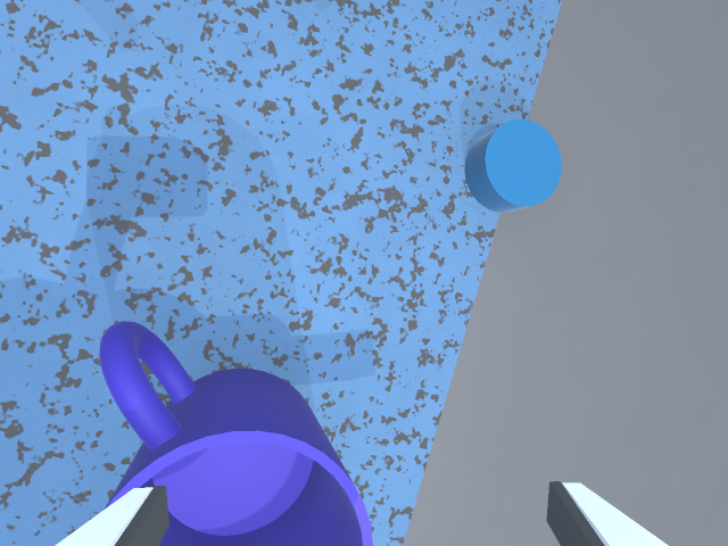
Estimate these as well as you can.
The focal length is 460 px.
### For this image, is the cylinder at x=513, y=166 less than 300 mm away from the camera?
yes

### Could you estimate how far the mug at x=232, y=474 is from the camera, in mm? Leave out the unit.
205

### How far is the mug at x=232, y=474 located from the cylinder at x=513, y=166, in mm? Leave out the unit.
194

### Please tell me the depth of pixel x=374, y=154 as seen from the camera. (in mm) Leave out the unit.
229

